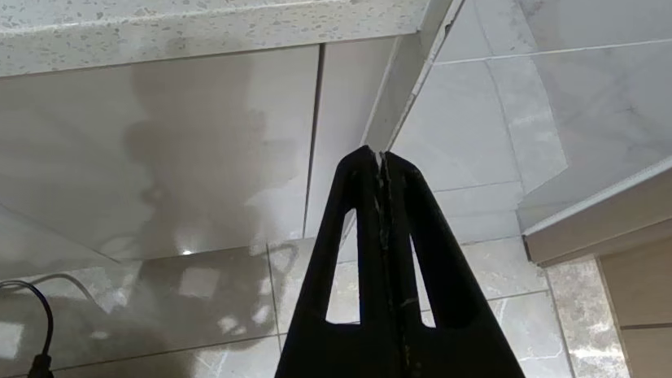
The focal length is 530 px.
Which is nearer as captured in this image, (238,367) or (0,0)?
(0,0)

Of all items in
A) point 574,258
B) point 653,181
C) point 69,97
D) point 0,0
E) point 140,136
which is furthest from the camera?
point 574,258

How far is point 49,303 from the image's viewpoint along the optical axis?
1.018 m

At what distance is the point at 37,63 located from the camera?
0.296 metres

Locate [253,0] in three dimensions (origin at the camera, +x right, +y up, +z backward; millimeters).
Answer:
(-44, 100, -279)

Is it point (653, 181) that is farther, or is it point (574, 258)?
point (574, 258)

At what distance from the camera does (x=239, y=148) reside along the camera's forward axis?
523 mm

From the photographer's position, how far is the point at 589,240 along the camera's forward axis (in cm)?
89.1

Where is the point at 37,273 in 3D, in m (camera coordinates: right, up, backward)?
(-0.573, -0.163, -0.998)

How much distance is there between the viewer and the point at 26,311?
1.047 meters

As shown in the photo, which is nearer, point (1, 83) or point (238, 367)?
point (1, 83)

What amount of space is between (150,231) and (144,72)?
0.507 m

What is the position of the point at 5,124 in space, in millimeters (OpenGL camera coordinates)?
(-250, 49, -392)

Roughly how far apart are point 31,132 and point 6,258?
0.543 m

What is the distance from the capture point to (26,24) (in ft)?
0.869

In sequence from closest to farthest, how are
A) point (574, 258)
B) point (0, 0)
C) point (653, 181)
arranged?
point (0, 0) < point (653, 181) < point (574, 258)

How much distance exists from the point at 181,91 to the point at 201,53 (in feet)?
0.257

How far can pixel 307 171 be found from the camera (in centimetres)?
62.9

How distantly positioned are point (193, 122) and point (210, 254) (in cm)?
63.8

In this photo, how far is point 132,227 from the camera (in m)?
0.758

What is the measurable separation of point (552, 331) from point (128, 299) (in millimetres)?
841

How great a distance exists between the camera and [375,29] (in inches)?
12.63

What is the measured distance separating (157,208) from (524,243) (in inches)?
29.01
